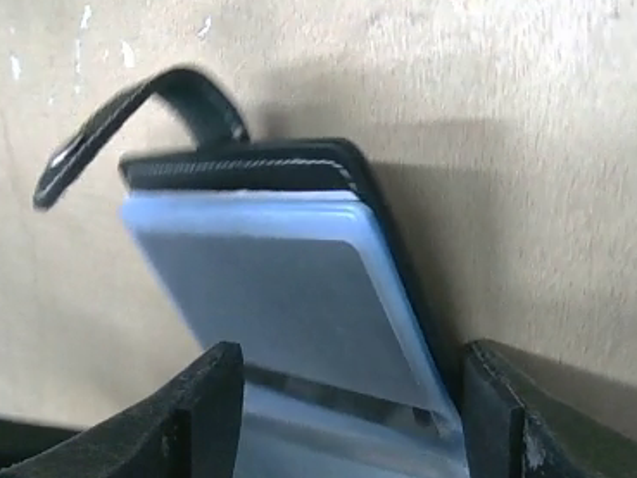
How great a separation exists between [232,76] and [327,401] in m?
0.085

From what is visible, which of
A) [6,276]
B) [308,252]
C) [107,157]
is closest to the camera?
[308,252]

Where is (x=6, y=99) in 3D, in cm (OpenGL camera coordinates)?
(-11.7, 5.2, -26.3)

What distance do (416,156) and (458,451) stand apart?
0.066 metres

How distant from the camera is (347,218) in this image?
0.443 feet

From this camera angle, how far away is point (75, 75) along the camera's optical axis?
0.226 m

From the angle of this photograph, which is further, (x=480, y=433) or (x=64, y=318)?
(x=64, y=318)

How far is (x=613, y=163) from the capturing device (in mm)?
116

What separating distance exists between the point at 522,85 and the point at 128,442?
90 millimetres

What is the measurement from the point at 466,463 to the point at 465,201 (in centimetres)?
5.8

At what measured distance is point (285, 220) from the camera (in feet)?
0.478

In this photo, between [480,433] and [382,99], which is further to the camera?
[382,99]

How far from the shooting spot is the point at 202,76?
0.168 meters

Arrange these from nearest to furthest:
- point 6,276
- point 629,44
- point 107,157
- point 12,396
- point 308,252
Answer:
point 629,44, point 308,252, point 107,157, point 6,276, point 12,396

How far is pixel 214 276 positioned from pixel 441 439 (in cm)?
6.8

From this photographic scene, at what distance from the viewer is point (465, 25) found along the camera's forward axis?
0.421ft

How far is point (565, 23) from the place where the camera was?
11.6 centimetres

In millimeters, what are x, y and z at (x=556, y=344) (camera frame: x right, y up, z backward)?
(48, -21, -134)

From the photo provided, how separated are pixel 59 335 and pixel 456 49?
232mm

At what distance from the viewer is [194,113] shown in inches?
6.71

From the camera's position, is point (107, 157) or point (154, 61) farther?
point (107, 157)

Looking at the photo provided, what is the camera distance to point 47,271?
0.287 meters

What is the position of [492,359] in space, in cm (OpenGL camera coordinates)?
(3.3, -2.3, -12.6)
